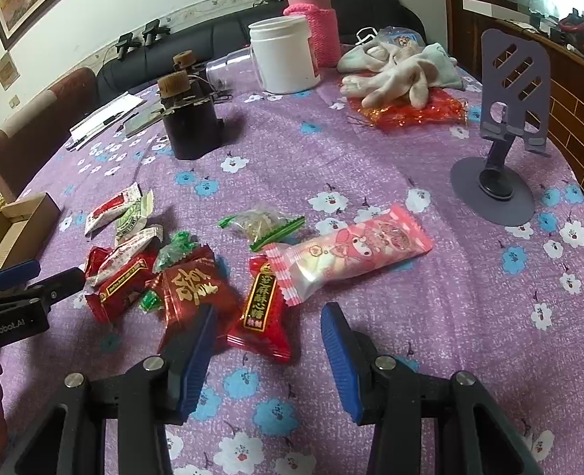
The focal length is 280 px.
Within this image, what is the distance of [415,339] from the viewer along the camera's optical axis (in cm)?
12.8

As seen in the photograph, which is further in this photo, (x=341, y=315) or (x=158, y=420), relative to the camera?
(x=341, y=315)

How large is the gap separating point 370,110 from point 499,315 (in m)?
0.210

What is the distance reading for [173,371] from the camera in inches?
2.81

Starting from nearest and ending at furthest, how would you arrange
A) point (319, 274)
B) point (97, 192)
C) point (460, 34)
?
point (319, 274) < point (97, 192) < point (460, 34)

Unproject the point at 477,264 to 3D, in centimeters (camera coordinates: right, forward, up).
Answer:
(11.7, 14.6, -1.7)

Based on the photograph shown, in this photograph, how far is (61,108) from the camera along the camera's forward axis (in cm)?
106.1

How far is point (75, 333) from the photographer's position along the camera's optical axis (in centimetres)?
15.8

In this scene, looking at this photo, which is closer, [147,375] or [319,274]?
[147,375]

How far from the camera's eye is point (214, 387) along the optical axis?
12.8 cm

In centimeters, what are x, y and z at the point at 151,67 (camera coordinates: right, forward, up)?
(-72.4, 112.8, 90.6)

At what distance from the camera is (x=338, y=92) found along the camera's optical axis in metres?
0.324

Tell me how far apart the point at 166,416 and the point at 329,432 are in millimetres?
81

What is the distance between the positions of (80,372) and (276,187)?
21.0 centimetres

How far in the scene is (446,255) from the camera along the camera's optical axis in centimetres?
14.7

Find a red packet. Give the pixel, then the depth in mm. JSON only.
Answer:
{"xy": [264, 312], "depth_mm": 133}

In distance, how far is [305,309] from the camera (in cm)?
15.1

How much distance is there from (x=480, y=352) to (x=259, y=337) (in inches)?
4.59
